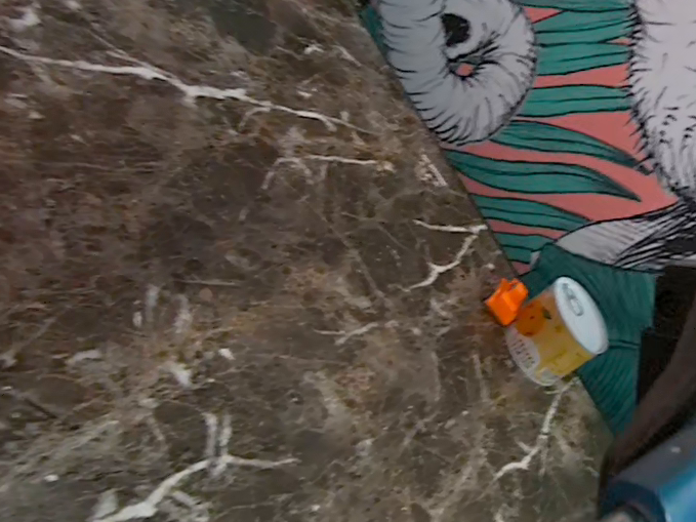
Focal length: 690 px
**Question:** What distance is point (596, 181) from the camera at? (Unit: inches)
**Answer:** 28.2 in

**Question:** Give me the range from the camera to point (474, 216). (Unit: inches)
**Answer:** 27.9 in

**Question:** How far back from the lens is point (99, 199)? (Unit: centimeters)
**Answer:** 43.8 cm

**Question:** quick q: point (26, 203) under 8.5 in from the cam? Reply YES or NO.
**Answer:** NO

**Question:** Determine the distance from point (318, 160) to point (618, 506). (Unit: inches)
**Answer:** 19.9 in

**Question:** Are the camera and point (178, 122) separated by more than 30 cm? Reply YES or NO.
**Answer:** YES

